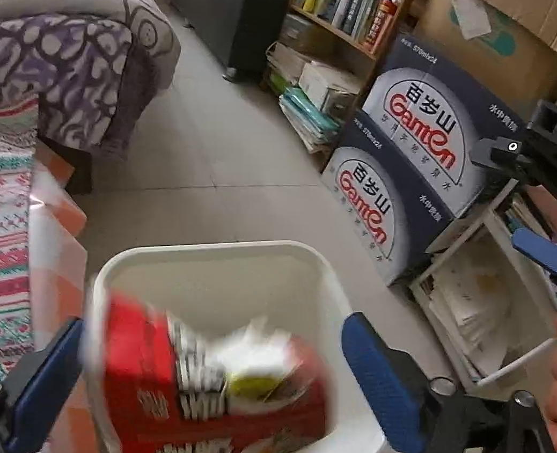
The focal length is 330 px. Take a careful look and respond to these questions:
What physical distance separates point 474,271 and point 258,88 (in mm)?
984

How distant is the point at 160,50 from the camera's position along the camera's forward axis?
20.80 inches

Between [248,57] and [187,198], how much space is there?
698 millimetres

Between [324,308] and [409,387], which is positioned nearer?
[409,387]

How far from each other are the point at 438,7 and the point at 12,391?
2.722 feet

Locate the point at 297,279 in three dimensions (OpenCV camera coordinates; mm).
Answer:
(21, 56, 350)

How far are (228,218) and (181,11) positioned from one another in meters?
1.520

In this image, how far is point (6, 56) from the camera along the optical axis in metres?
0.305

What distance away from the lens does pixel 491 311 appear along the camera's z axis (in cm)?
64.0

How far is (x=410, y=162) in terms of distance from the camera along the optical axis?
2.213ft

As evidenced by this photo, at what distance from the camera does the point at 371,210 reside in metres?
0.774

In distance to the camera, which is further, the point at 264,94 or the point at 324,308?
the point at 264,94

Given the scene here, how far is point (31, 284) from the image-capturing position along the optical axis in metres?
0.199

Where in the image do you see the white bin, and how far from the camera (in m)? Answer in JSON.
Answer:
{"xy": [223, 250], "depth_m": 0.298}

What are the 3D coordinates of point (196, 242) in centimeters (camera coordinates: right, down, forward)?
(-15.9, 3.1, 62.8)

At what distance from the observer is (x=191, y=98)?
3.284ft

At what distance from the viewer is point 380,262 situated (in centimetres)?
76.2
